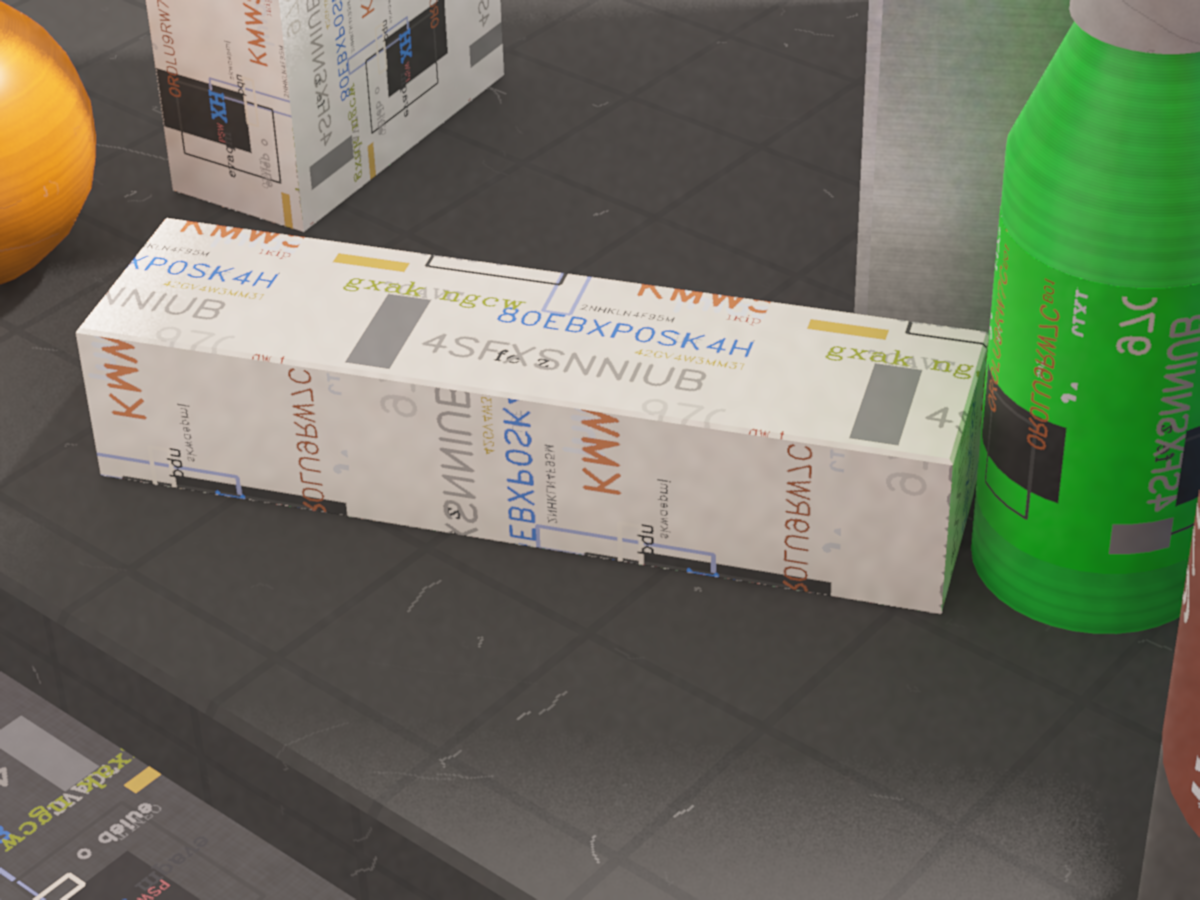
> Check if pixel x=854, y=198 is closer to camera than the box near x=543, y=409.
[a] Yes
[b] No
b
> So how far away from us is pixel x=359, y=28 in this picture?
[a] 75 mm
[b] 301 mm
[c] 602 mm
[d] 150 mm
c
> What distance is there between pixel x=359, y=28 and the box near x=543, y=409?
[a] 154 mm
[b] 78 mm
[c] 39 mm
a
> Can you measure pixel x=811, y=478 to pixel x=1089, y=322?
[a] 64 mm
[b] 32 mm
a
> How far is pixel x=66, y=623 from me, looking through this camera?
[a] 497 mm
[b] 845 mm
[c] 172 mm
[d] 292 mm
a
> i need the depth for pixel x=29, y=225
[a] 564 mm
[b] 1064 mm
a
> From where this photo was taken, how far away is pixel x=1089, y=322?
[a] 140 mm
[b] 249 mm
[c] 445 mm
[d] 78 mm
c
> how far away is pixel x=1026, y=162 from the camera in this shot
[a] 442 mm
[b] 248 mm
a
